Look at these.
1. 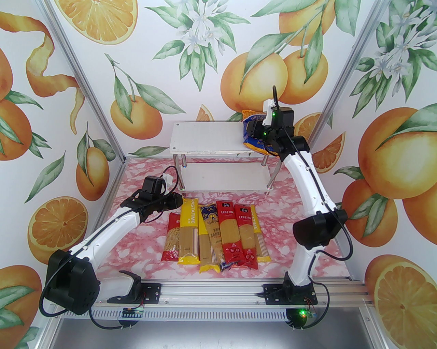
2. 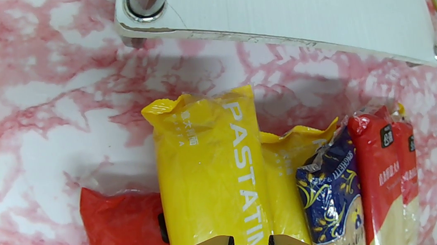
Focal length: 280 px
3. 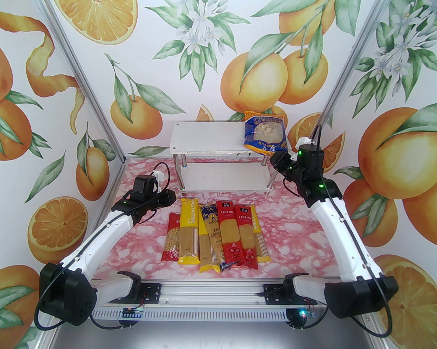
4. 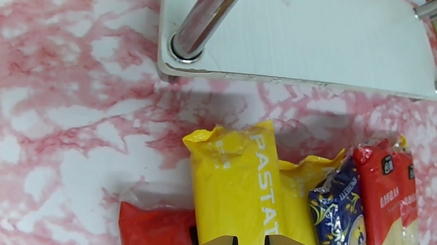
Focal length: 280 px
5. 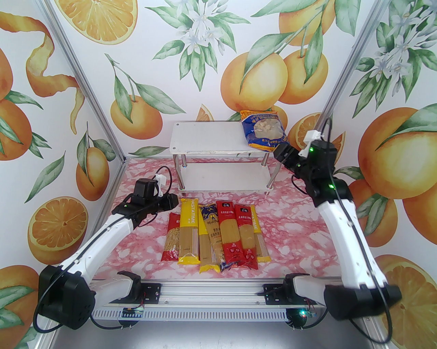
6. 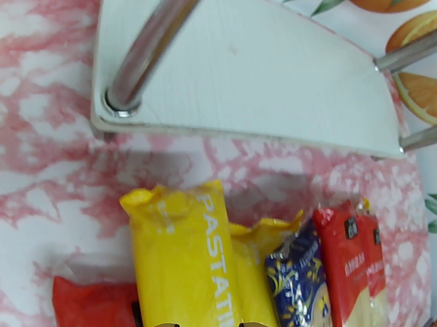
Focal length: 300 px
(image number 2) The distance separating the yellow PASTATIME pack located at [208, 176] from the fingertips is 8.2 cm.
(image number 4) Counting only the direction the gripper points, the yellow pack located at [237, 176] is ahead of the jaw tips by 10.0 cm.
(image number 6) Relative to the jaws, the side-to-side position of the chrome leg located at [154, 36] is 1.6 cm left.
